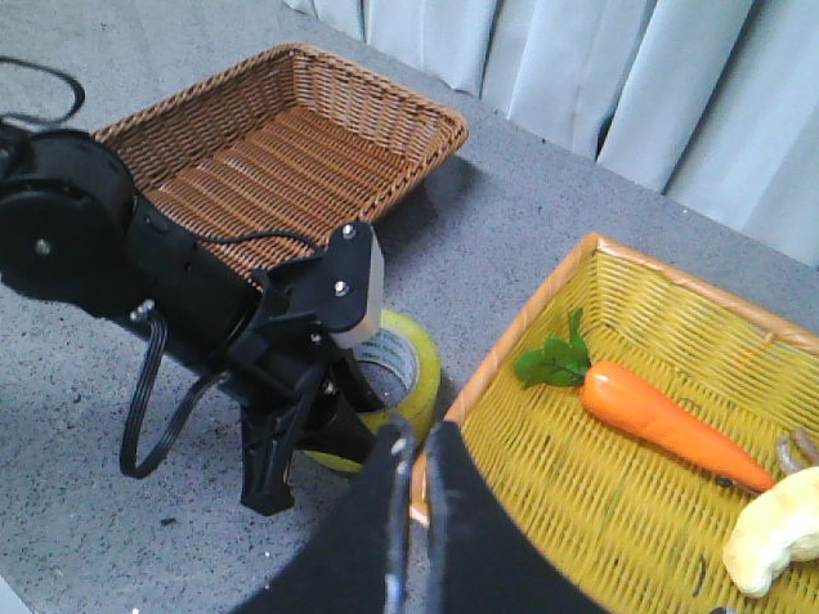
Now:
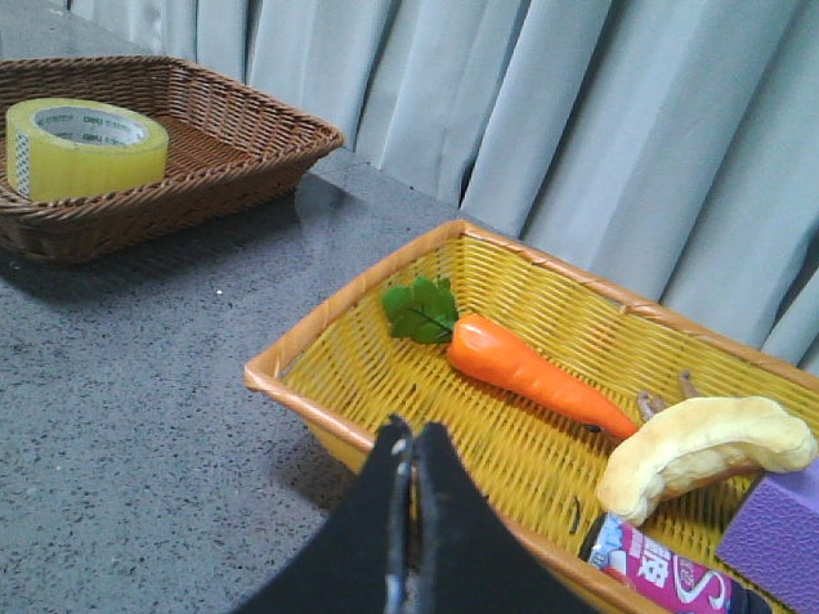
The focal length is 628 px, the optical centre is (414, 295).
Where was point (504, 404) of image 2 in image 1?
[636, 446]
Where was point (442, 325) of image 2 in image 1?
[574, 372]
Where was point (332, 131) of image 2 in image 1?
[457, 123]
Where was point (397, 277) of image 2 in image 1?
[527, 337]
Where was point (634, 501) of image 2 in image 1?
[758, 576]
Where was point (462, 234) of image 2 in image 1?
[596, 251]
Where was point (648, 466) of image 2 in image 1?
[776, 538]
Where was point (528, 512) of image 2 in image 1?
[655, 574]
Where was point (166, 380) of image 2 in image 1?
hidden
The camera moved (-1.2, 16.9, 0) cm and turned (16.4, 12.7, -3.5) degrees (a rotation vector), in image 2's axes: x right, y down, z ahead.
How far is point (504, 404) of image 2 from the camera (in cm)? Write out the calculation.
Same point in image 1: (636, 446)
Lens distortion: small
With the camera's turn undone = (636, 446) rotated by (-16.4, -12.7, 3.5) degrees = (489, 653)
Disparity in y = 653 - 404 = 249 px
Pixels from centre = 653 - 295 = 358 px
Depth = (focal length · move down - pixels from centre · move ahead) / disparity = (628 · 16.9 - 358 · 0) / 249 = (10613.2 - 0) / 249 = 10613.2 / 249 = 42.6 cm
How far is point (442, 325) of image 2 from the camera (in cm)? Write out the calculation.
Same point in image 1: (574, 372)
Lens distortion: small
With the camera's turn undone = (574, 372) rotated by (-16.4, -12.7, 3.5) degrees = (427, 568)
Disparity in y = 568 - 325 = 243 px
Pixels from centre = 568 - 295 = 273 px
Depth = (focal length · move down - pixels from centre · move ahead) / disparity = (628 · 16.9 - 273 · 0) / 243 = (10613.2 - 0) / 243 = 10613.2 / 243 = 43.7 cm
